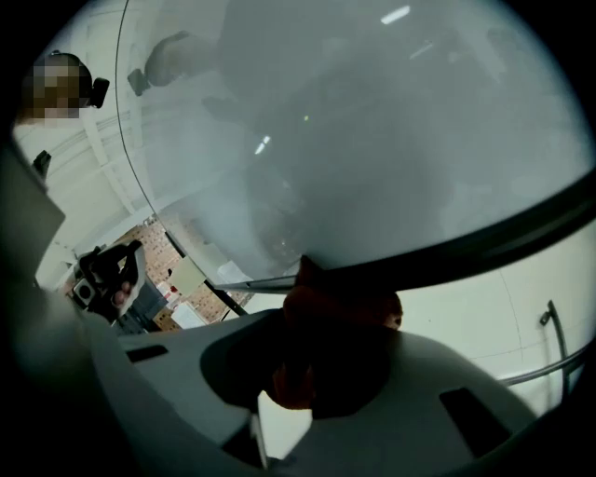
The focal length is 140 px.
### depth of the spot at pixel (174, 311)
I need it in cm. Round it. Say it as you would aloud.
One hundred fifty-three centimetres

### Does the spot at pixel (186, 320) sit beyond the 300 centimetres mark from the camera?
No

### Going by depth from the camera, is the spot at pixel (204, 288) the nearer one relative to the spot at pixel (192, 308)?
No

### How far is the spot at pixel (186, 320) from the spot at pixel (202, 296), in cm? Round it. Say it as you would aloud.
Sixty centimetres

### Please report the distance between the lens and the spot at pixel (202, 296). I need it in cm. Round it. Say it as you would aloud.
Two hundred fourteen centimetres

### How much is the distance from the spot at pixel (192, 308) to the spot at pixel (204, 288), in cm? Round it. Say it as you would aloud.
Forty-six centimetres

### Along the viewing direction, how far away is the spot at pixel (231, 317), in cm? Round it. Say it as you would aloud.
Two hundred four centimetres

